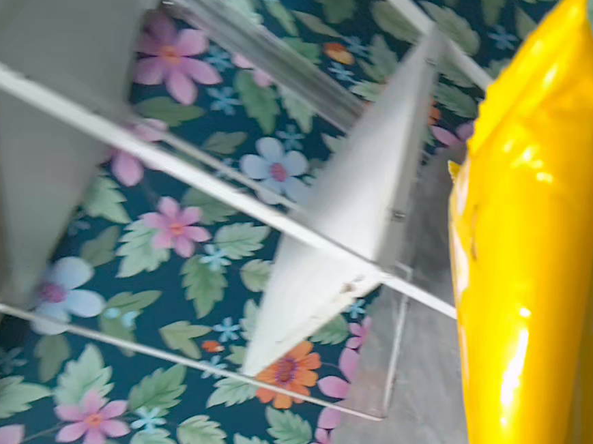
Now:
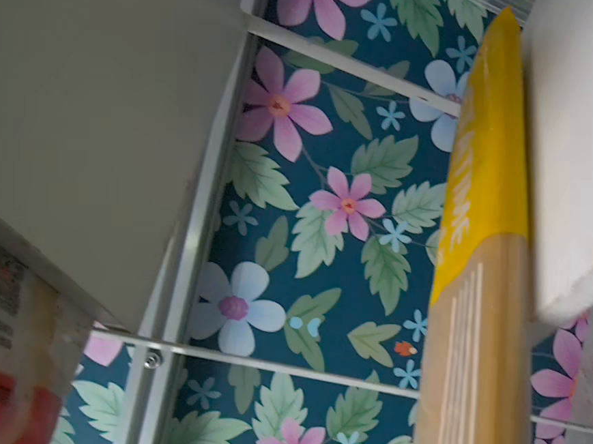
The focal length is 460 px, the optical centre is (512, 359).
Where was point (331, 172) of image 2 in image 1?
[165, 200]
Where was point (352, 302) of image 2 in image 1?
[168, 303]
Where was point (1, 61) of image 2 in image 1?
[33, 191]
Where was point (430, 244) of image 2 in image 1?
[245, 269]
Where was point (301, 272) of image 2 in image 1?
[124, 273]
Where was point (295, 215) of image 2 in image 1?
[125, 227]
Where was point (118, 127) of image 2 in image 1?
[52, 199]
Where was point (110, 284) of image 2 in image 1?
[23, 280]
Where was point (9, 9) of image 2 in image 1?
[42, 170]
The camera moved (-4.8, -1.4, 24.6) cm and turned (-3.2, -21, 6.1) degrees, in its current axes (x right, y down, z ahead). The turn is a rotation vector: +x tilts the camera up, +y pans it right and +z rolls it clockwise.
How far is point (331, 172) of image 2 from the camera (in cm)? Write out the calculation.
In image 1: (165, 200)
Lens distortion: small, but non-square pixels can throw off triangulation
Estimated depth ≈ 47.5 cm
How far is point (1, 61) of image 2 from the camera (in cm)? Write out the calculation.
In image 1: (33, 191)
Lens distortion: small, but non-square pixels can throw off triangulation
Estimated depth ≈ 12.6 cm
